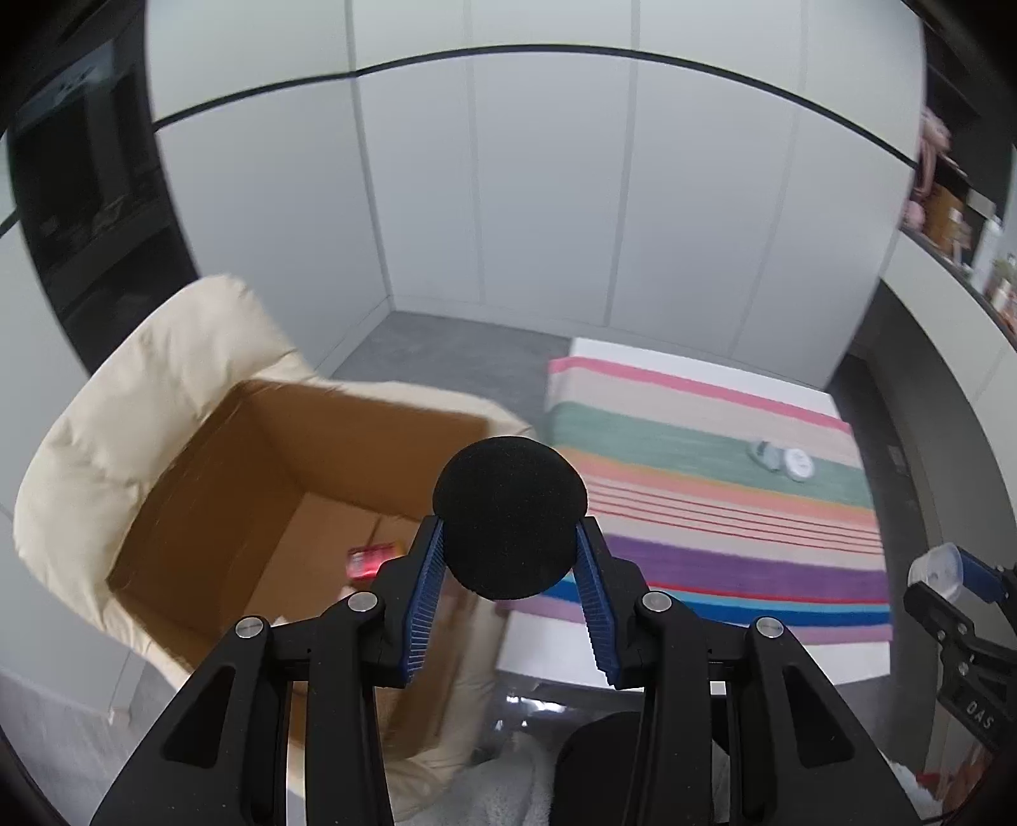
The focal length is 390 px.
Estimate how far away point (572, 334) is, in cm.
141.0
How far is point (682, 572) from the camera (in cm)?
39.2
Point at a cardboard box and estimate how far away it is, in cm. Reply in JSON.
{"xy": [291, 477], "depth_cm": 48.1}
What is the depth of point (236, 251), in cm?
76.8
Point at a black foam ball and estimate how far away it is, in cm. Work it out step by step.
Pixel: (510, 503)
Edges: (495, 437), (531, 595)
Size in pixels = √((531 - 495)² + (595 - 437)²) = 162 px
Physical size ≈ 5.2 cm
Depth = focal length × physical size / size in pixels = 390 × 5.2 / 162 = 12.5 cm
